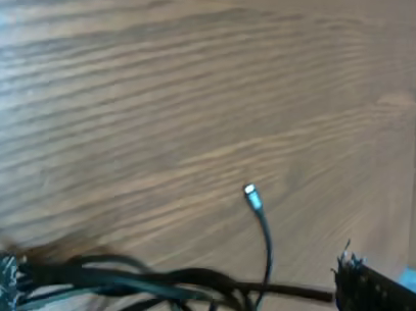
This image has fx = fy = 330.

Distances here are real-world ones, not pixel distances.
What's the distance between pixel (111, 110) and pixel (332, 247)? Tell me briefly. Roughly 408 millimeters.
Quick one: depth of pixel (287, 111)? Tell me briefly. Roughly 366 millimeters.
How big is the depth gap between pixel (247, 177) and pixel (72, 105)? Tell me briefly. About 135 millimeters further away.
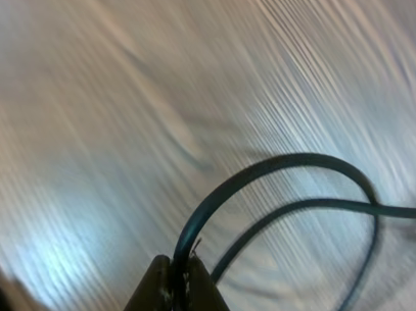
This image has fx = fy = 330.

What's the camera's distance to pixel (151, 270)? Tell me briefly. Roughly 81 millimeters.
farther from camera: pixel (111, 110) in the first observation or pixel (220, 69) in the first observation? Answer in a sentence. I'd go with pixel (220, 69) in the first observation.
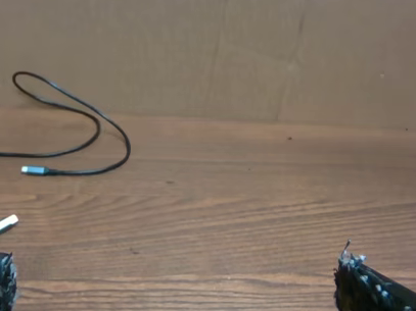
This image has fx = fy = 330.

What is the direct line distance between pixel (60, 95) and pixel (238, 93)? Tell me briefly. Around 326 millimeters.
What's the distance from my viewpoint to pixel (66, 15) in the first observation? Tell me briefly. About 184 millimeters.
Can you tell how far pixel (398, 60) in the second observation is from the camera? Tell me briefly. Roughly 244 millimeters.
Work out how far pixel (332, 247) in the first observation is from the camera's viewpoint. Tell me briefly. Estimated at 495 millimeters.
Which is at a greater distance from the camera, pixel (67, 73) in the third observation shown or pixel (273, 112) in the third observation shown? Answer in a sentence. That's pixel (273, 112) in the third observation shown.
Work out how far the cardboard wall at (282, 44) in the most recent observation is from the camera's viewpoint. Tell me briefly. Close to 608 millimeters.
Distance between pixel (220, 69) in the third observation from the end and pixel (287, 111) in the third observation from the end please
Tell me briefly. Around 115 millimeters.
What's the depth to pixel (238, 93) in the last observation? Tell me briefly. 638 millimeters.
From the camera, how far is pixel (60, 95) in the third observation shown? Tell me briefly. 571 millimeters or so.
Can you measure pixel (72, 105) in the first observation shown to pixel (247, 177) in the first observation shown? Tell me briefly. Somewhere around 187 millimeters.
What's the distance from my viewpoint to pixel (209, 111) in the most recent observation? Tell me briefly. Somewhere near 644 millimeters.
